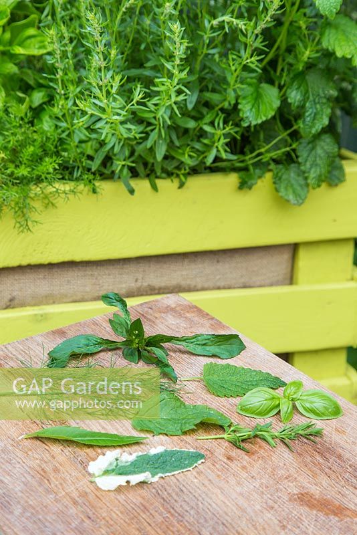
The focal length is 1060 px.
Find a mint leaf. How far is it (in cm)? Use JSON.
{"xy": [84, 436], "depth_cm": 66.1}
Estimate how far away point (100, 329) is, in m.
0.809
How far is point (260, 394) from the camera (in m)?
0.703
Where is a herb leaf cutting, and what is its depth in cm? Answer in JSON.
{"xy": [142, 342], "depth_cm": 76.7}
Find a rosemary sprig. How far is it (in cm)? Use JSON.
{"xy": [268, 434], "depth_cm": 67.3}
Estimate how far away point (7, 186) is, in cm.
98.9
